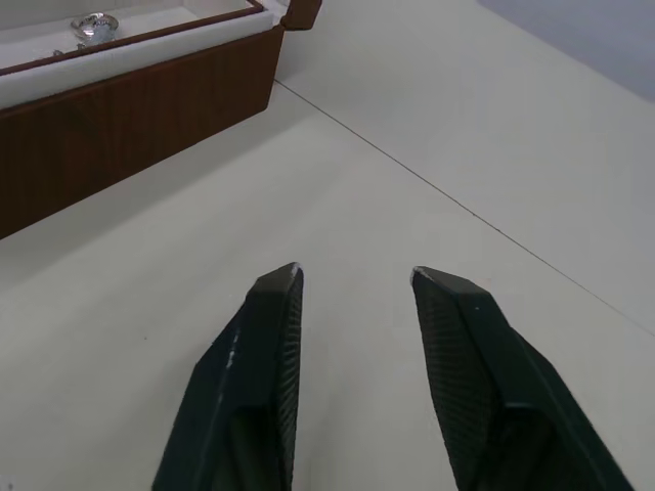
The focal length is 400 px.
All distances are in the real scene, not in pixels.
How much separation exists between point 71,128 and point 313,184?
0.382 feet

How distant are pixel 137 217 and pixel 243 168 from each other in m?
0.062

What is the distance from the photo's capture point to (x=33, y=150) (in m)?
0.141

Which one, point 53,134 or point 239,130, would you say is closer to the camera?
point 53,134

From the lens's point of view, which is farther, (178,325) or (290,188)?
(290,188)

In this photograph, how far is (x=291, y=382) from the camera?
2.76 inches

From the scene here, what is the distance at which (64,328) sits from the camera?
138 mm

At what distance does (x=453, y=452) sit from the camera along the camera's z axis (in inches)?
2.87

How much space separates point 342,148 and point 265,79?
61 mm

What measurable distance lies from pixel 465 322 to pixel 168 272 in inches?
5.11

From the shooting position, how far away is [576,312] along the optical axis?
0.227 m

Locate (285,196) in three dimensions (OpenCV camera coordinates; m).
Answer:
(-0.022, -0.025, 0.211)

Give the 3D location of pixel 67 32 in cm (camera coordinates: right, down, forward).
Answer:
(-13.8, -11.3, 21.0)

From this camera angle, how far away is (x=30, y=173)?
0.145m

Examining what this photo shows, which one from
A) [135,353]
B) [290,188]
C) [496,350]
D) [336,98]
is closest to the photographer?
[496,350]

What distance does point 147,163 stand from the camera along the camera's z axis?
0.632 feet

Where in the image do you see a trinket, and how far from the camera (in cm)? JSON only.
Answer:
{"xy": [92, 27], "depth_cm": 21.6}

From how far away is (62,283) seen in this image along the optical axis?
0.148 metres
